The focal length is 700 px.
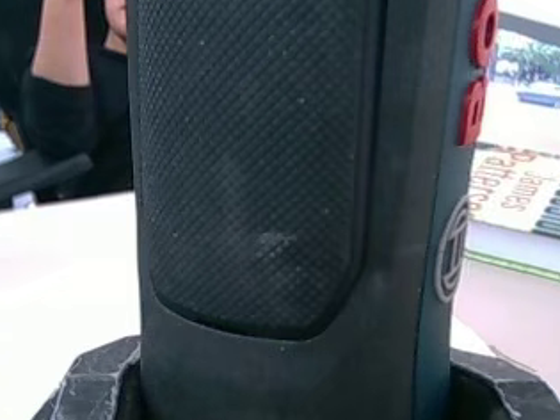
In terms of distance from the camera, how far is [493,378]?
78 mm

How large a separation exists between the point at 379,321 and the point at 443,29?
2.7 centimetres

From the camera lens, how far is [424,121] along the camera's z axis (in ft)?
0.209

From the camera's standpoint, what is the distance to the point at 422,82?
2.47 inches

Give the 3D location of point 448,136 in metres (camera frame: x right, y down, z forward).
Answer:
(0.016, -0.007, 0.066)

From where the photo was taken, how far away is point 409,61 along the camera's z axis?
6.2 centimetres

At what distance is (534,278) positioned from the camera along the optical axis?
1.709 feet

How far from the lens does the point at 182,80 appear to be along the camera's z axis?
0.065 m

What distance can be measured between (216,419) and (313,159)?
0.029 metres

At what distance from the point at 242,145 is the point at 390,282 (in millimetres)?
19

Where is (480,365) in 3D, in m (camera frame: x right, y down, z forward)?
(0.024, 0.019, 0.083)

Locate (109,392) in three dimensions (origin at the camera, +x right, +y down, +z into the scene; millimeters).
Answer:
(-18, 19, 71)

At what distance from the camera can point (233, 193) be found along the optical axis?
0.064m

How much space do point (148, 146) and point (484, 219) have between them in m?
0.495

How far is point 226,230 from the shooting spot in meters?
0.065

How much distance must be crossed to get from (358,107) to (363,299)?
0.017 metres

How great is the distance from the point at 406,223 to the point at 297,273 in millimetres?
11

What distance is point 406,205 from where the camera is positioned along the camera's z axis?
64 mm
